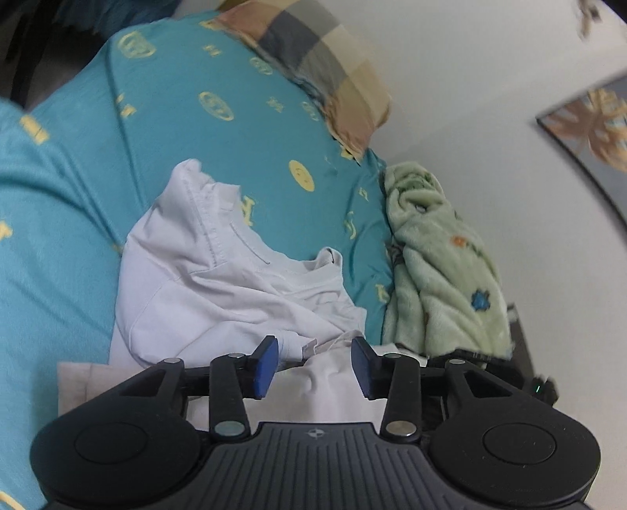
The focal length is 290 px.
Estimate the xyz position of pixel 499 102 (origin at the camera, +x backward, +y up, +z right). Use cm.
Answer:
(-107.2, 86.7, 92.5)

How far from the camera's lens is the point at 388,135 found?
1340mm

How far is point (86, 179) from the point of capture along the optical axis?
0.629 ft

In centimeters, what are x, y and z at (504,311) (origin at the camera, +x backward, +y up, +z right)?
(-55.4, -8.4, 42.1)

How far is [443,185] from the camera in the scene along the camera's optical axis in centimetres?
114.9

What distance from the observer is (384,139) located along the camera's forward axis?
1.358 m

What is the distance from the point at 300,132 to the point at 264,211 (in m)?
0.346

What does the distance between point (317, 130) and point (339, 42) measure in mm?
434

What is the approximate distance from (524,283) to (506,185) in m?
0.414

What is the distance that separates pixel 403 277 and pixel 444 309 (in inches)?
5.58

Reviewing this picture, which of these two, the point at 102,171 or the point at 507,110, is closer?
the point at 102,171

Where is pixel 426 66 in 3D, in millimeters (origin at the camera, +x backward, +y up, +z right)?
(-1009, 941, 500)

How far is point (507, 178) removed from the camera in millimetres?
931

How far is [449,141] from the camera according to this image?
1.221 m

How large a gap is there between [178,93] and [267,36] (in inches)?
21.25

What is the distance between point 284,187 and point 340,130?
1.899 ft

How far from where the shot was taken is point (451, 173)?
113.9cm

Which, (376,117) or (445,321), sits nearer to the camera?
(445,321)

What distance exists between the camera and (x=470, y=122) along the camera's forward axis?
1163 mm

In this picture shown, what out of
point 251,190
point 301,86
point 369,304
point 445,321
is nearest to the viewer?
point 251,190

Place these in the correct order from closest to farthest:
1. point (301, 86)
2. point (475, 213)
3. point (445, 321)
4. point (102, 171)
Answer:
1. point (102, 171)
2. point (445, 321)
3. point (301, 86)
4. point (475, 213)

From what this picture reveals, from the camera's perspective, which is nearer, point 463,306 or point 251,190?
point 251,190

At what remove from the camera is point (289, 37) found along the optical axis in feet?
2.298
